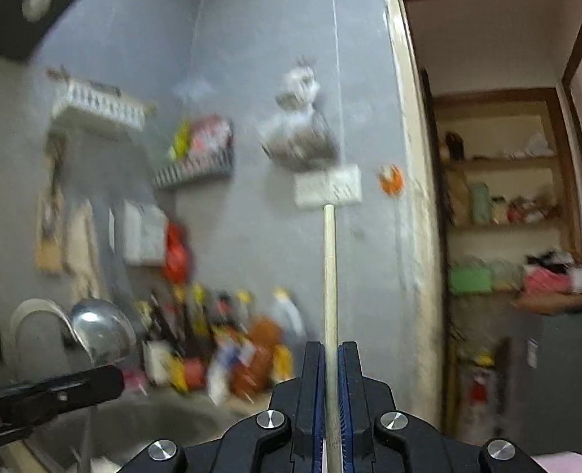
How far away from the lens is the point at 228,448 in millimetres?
69

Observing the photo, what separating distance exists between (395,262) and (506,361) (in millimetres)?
1087

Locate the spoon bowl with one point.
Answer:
(104, 330)

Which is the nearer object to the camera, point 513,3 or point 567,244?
point 513,3

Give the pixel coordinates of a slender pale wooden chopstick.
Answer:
(329, 280)

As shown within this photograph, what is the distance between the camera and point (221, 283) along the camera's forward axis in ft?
3.27

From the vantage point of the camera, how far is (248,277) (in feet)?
3.12

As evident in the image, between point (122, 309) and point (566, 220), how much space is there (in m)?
2.15

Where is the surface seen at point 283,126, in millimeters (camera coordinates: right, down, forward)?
(-23, -271, 833)

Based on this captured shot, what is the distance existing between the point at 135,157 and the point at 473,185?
5.855 feet

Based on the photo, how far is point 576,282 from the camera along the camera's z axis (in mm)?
1054

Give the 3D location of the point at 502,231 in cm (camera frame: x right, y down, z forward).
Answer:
(123.2, -4.5, 176.7)

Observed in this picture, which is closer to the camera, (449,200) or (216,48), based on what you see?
(216,48)

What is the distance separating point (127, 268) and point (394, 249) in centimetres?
72.3

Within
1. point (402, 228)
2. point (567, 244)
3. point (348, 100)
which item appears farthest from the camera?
point (567, 244)

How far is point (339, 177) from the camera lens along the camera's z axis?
2.758 feet

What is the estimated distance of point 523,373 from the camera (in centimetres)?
101.0

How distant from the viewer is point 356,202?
2.698ft

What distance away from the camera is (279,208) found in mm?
921
